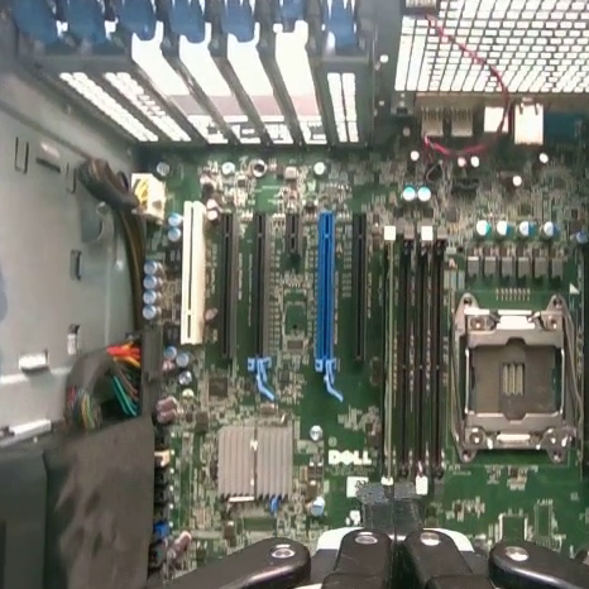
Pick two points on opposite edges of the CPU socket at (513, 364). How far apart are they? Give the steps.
Actual span ~ 8.4 cm
Edges: (513, 311), (513, 449)
Apparent span = 449 - 311 = 138 px
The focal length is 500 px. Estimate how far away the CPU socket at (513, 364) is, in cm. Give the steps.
Depth = focal length * actual span / apparent span = 500 * 8.4 / 138 = 30.4 cm
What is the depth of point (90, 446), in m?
0.225
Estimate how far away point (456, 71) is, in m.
0.258
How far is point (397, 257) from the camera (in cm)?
31.0
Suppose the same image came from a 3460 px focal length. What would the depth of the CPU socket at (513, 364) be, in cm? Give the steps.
Depth = focal length * actual span / apparent span = 3460 * 8.4 / 138 = 210.6 cm
